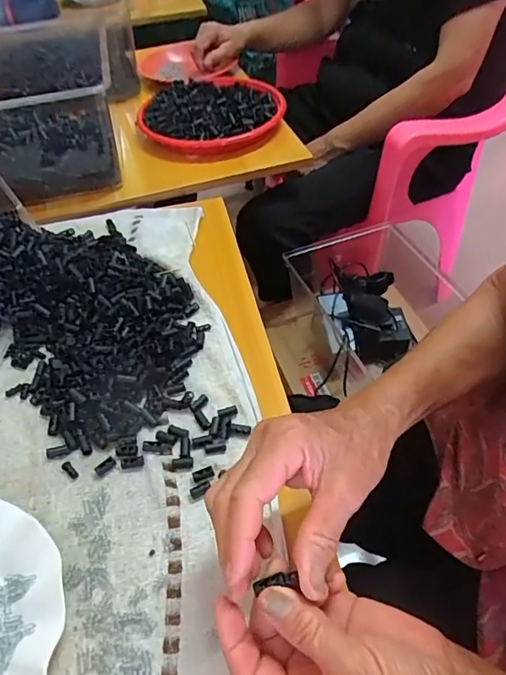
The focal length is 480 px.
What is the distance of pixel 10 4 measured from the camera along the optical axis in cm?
111.3

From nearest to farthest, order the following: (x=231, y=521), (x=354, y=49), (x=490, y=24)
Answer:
(x=231, y=521) → (x=490, y=24) → (x=354, y=49)

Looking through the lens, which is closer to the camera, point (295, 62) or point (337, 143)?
point (337, 143)

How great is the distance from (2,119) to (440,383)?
625mm

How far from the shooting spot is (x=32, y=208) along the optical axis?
68.6cm

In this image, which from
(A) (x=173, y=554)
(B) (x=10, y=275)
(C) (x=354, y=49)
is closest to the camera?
(A) (x=173, y=554)

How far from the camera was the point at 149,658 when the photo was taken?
319 millimetres

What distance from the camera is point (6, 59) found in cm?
87.0

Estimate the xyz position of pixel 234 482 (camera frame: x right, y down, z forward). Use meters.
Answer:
(-0.011, 0.085, 0.279)

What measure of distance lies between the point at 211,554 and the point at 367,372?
1.639ft

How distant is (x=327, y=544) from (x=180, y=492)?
0.547 ft

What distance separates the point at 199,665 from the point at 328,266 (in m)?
0.638

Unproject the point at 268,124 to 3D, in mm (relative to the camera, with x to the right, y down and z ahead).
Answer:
(24, -329, 762)

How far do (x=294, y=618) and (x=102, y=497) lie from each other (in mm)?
208

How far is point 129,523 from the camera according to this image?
0.383m

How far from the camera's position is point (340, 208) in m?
0.847

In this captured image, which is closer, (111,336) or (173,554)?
(173,554)

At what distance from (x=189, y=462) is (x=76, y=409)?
0.376ft

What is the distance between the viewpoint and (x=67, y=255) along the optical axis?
1.776 ft

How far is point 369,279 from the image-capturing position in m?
0.825

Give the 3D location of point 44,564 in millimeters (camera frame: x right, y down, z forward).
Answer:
(-151, 164, 345)

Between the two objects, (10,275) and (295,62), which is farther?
(295,62)

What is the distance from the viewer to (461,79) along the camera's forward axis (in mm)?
819
